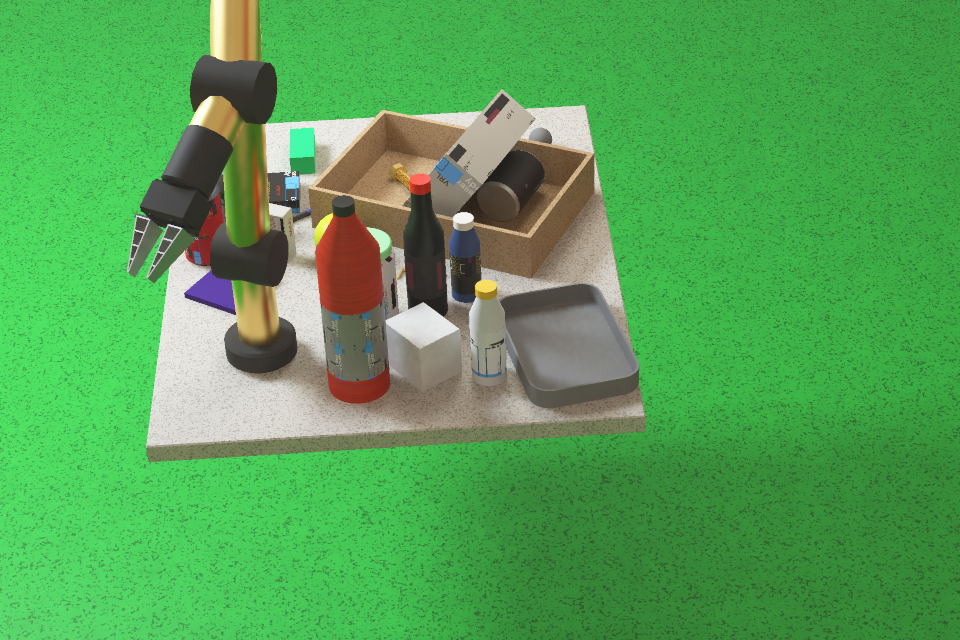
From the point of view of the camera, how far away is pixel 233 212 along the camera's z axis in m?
2.685

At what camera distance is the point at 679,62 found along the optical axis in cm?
495.4

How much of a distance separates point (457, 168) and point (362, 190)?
288 mm

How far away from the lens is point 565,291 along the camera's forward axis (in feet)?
9.544

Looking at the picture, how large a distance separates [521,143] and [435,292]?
1.321 feet

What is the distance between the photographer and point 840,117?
4.710m

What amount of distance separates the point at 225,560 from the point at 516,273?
35.97 inches

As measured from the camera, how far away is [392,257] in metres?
2.817

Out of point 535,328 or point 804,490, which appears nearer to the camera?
point 535,328

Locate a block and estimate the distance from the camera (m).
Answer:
(303, 150), 3.236 m

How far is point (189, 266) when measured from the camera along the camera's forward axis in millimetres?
3033

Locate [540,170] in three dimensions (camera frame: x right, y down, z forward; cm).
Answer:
(9.7, -24.0, 312.3)

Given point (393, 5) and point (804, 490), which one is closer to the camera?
point (804, 490)

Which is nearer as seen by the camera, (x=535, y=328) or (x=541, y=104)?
(x=535, y=328)

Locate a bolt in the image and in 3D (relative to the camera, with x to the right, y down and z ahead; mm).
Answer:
(400,175), at (-130, -236, 3186)

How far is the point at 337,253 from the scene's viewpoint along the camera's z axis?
260.6 cm

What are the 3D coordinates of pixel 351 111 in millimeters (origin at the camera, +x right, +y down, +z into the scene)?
(-317, -515, 4813)

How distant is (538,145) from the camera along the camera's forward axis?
3.146 metres

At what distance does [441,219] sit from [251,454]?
511 mm
